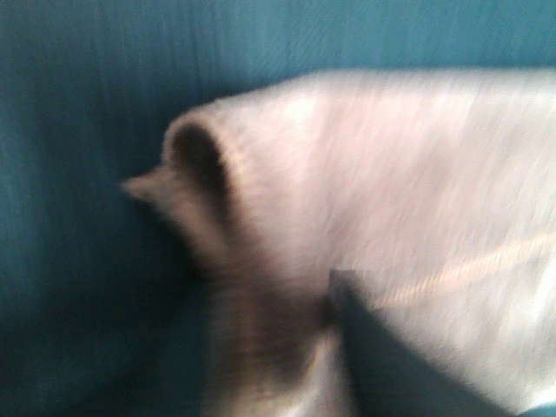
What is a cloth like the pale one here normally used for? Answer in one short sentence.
It is normally used for wiping or drying things.
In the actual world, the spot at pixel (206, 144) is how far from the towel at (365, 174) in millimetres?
They're about 55 mm apart.
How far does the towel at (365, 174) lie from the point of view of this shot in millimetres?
Roughly 141 mm.
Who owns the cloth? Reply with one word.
Unknown
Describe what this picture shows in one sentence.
A blurry close-up shows a pale pinkish cloth with a curled, folded edge lying on a dark teal surface, with a dark shape at the bottom.
